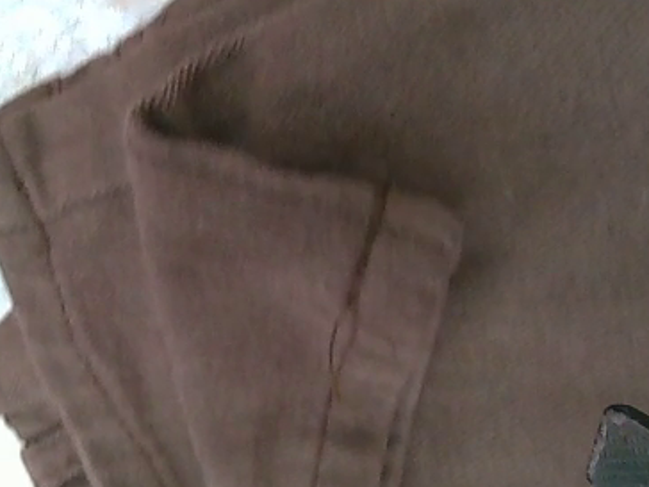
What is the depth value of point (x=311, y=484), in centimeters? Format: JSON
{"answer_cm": 14.5}
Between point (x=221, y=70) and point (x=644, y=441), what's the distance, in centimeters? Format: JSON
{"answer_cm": 8.4}
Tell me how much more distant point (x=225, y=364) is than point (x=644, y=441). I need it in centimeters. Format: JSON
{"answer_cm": 4.8}
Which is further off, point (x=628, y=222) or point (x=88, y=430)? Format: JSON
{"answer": "point (x=88, y=430)"}
